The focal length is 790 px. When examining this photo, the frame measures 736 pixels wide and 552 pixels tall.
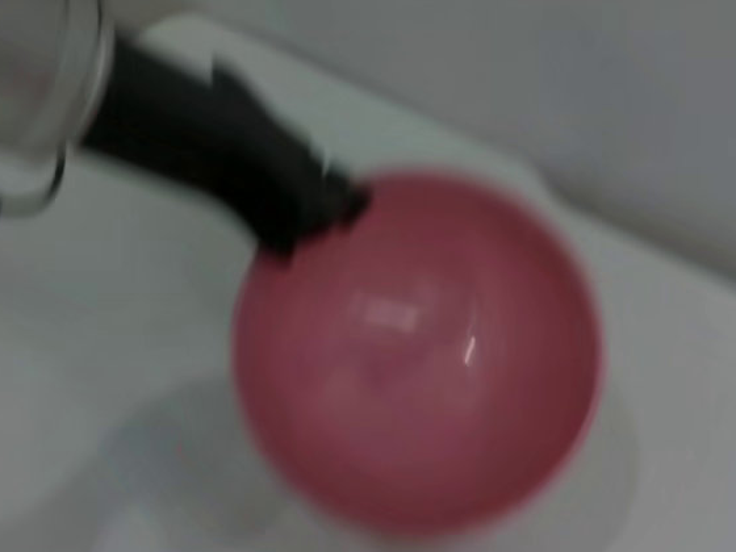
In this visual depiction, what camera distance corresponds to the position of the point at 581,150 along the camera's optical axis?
519 millimetres

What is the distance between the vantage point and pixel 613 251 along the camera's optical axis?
1.717 ft

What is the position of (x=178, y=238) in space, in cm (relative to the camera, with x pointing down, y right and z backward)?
(-2.5, -12.9, -53.9)

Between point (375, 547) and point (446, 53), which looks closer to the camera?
point (375, 547)

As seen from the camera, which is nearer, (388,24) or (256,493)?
(256,493)

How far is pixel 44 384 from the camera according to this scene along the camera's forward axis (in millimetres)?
457

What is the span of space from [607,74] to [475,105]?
0.108m

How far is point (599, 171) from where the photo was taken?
520mm

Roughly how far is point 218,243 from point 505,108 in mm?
215

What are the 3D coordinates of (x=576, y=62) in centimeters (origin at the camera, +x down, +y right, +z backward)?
(-12.9, 12.6, -48.4)

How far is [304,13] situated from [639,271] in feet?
1.051

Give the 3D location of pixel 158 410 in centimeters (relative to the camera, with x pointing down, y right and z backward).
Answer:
(7.5, -11.6, -44.3)

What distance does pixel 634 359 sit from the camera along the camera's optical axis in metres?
0.463

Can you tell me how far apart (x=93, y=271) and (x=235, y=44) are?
11.19 inches

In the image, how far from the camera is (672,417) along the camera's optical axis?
0.437 metres

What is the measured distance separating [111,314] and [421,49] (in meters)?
0.278

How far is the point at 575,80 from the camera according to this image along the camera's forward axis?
493 millimetres

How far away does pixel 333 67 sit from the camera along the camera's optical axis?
637 millimetres

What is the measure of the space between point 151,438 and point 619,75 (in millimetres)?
337

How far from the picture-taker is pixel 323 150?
23.59 inches

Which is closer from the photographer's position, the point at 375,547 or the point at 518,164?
the point at 375,547
